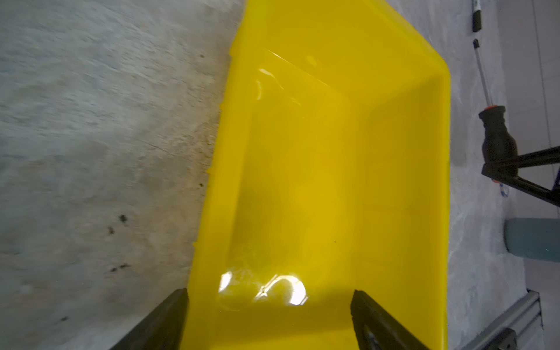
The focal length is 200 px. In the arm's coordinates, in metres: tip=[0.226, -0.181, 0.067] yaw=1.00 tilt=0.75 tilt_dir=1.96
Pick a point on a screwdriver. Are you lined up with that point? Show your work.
Screwdriver: at (497, 136)
Where the gripper would land if it went straight down: (239, 259)
Offset right in the image ≈ 0.351 m
Offset up in the image ≈ 0.123 m
Image right, in the arm's axes = (cos(yaw), sin(yaw)) = (cos(1.00), sin(1.00)) = (0.540, 0.841)
Image up, in the arm's axes = (-sin(yaw), cos(yaw)) = (-0.841, 0.540)
Move = offset right × image right + offset up × image up = 0.351 × (0.540, 0.841) + 0.123 × (-0.841, 0.540) = (0.086, 0.362) m
Target = tip + move = (0.226, -0.181) + (0.086, 0.362) = (0.312, 0.181) m
Length of the move = √(0.086² + 0.362²) = 0.372 m
Lined up (within 0.02 m)? 0.372 ≥ 0.02, so no
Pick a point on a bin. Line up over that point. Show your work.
Bin: at (333, 151)
Where the gripper would land if it went straight down: (239, 259)
Offset right in the image ≈ 0.089 m
Offset up in the image ≈ 0.084 m
Image right, in the arm's axes = (cos(yaw), sin(yaw)) = (cos(1.00), sin(1.00)) = (0.540, 0.841)
Image up, in the arm's axes = (-sin(yaw), cos(yaw)) = (-0.841, 0.540)
Move = offset right × image right + offset up × image up = 0.089 × (0.540, 0.841) + 0.084 × (-0.841, 0.540) = (-0.023, 0.120) m
Target = tip + move = (0.226, -0.181) + (-0.023, 0.120) = (0.203, -0.061) m
Length of the move = √((-0.023)² + 0.120²) = 0.122 m
Already lined up (within 0.02 m)? 0.122 ≥ 0.02, so no
